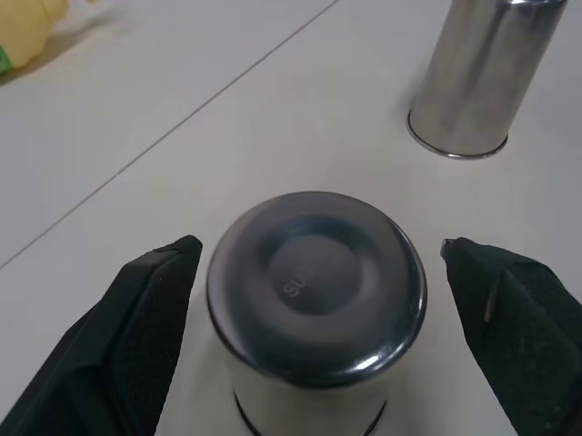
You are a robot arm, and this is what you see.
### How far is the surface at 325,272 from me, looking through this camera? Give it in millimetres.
74 mm

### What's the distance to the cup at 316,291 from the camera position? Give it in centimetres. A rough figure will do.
7 cm

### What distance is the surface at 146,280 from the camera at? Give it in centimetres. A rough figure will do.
7 cm

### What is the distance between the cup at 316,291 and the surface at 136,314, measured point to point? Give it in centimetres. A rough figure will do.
3 cm

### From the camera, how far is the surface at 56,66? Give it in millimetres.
278 mm

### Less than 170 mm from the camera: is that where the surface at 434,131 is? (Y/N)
N

